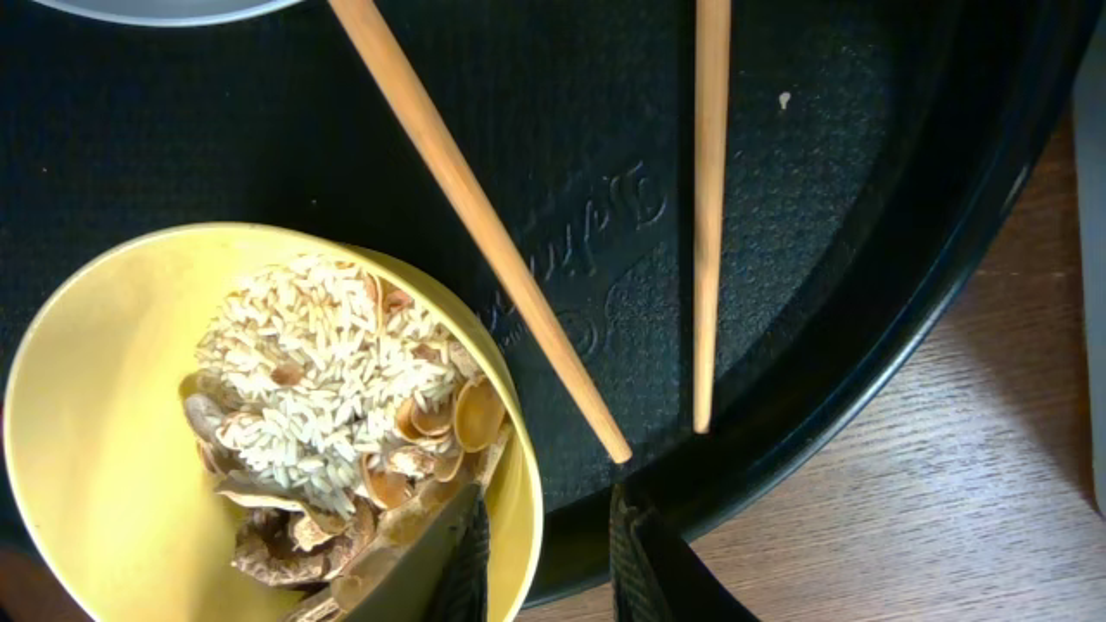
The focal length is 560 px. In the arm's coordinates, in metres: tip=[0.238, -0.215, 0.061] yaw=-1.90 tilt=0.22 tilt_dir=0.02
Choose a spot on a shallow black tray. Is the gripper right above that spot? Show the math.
Shallow black tray: at (213, 123)
Going straight down, the gripper lands at: (569, 371)
Error right in the picture: about -0.099 m
Error up in the picture: about 0.068 m
Picture right, in the arm's axes = (cos(yaw), sin(yaw)) = (cos(-1.90), sin(-1.90)) = (-0.323, -0.946)
Picture up, in the arm's axes = (-sin(yaw), cos(yaw)) = (0.946, -0.323)
Move = error right * picture right + error up * picture up = -0.099 * (-0.323, -0.946) + 0.068 * (0.946, -0.323) = (0.096, 0.072) m
Target = tip + move = (0.238, -0.215) + (0.096, 0.072) = (0.334, -0.143) m
Length of the move = sqrt(0.096^2 + 0.072^2) = 0.120 m
Lined up (within 0.02 m)? 0.120 >= 0.02, so no
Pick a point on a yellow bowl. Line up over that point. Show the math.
Yellow bowl: at (128, 519)
Going straight down, the gripper lands at: (569, 371)
Error right in the picture: about -0.122 m
Error up in the picture: about -0.039 m
Picture right, in the arm's axes = (cos(yaw), sin(yaw)) = (cos(-1.90), sin(-1.90)) = (-0.323, -0.946)
Picture up, in the arm's axes = (-sin(yaw), cos(yaw)) = (0.946, -0.323)
Move = error right * picture right + error up * picture up = -0.122 * (-0.323, -0.946) + (-0.039) * (0.946, -0.323) = (0.003, 0.128) m
Target = tip + move = (0.238, -0.215) + (0.003, 0.128) = (0.241, -0.087) m
Length of the move = sqrt(0.003^2 + 0.128^2) = 0.128 m
Lined up before moving (within 0.02 m)? 0.128 >= 0.02, so no
